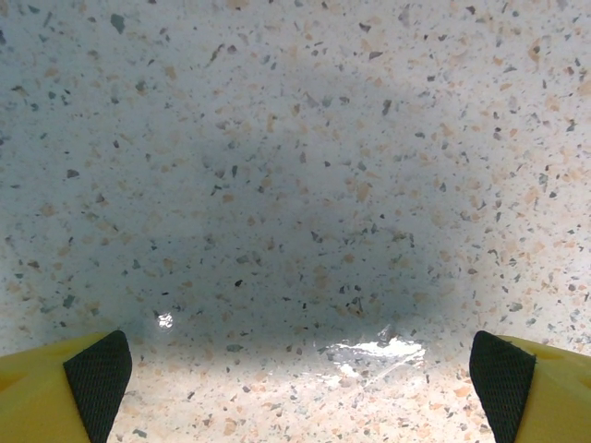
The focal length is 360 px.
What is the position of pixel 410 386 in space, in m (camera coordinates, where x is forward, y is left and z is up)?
(0.115, -0.037, -0.053)

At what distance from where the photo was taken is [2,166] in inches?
3.56

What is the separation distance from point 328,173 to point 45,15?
0.080 meters

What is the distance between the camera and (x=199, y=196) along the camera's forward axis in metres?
0.098

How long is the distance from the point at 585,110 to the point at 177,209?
0.408 feet

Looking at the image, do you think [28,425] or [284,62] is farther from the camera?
[284,62]

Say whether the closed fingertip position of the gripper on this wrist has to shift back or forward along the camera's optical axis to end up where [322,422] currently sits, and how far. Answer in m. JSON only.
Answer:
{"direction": "forward", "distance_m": 0.020}

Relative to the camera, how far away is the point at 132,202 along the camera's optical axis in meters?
0.096

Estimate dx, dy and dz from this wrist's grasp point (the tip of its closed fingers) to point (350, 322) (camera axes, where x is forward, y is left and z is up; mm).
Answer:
(16, -15, 3)

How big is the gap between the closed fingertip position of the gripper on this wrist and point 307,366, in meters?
0.020

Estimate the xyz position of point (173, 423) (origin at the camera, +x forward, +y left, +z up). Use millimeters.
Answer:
(107, 37, -61)

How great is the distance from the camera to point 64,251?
9.6 cm

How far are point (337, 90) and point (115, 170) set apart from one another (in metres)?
0.063

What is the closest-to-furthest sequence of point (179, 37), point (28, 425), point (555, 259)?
point (28, 425) → point (179, 37) → point (555, 259)

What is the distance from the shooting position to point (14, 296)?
3.77 inches

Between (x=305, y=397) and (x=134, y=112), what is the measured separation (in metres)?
0.096

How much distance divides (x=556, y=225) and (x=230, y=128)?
4.14 inches

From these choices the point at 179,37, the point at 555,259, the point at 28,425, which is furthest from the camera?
the point at 555,259

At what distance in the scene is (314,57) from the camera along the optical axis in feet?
0.315

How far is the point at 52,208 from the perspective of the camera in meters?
0.093

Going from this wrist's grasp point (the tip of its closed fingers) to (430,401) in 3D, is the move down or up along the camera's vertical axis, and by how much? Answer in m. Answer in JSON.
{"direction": "down", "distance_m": 0.025}

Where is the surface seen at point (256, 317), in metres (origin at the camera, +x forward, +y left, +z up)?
(0.105, 0.011, -0.028)

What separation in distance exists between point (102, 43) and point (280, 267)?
74mm

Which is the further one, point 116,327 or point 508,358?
point 116,327

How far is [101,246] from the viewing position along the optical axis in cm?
9.7

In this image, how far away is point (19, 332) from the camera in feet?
0.319

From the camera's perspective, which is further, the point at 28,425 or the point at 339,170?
the point at 339,170
